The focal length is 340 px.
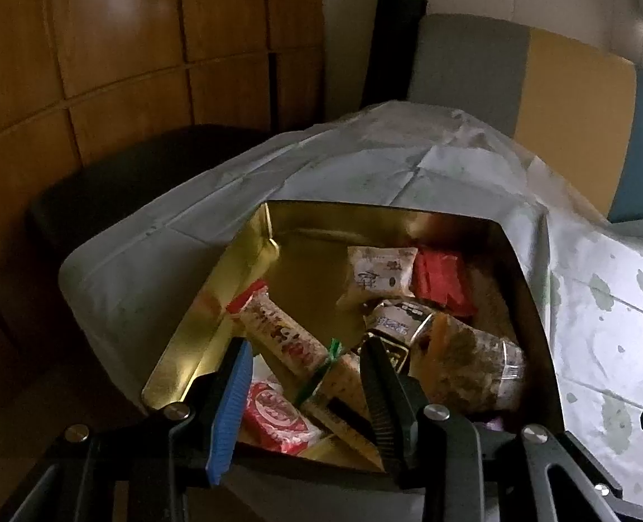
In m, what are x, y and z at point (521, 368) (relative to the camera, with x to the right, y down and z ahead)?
(0.150, 0.080, 0.216)

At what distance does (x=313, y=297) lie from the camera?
33.7 centimetres

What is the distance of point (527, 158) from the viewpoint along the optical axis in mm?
869

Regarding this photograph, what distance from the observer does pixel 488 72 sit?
859 millimetres

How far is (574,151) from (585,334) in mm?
802

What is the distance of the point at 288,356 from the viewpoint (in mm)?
256

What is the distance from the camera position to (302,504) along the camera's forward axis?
0.19m

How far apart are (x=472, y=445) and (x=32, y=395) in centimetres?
119.0

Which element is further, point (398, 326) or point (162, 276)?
point (162, 276)

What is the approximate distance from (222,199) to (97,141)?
50.6 centimetres

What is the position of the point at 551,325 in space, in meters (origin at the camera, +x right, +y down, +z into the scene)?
(0.242, 0.069, 0.297)

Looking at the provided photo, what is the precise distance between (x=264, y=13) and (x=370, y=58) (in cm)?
43.1

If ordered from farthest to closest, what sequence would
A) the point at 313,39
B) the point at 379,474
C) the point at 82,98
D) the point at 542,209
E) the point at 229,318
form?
1. the point at 313,39
2. the point at 82,98
3. the point at 542,209
4. the point at 229,318
5. the point at 379,474

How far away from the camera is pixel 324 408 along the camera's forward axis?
0.22 metres

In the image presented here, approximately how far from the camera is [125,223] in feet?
1.48

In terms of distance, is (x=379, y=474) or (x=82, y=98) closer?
(x=379, y=474)

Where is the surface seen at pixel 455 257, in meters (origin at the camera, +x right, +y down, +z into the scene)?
(0.146, -0.003, 0.354)

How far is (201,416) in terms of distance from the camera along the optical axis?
7.4 centimetres

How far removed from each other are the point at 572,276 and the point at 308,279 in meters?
0.34

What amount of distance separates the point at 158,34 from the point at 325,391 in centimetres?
96.1

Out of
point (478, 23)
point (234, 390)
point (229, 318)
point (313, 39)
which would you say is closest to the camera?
point (234, 390)

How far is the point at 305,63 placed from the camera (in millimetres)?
1284
